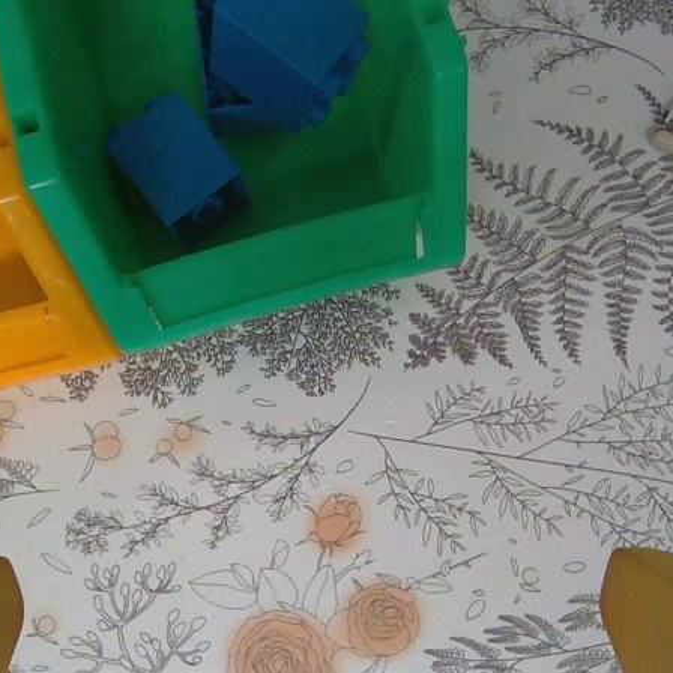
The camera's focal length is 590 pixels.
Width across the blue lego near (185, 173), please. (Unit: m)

About 0.031 meters, judging by the image.

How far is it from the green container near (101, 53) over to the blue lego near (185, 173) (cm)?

roughly 8.4 centimeters

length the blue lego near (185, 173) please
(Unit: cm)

Looks like 4.6 centimeters.

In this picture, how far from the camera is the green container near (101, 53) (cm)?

Roughly 23.7 centimeters from the viewpoint.

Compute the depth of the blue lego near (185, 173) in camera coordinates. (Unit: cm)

That's 19.8 centimeters.

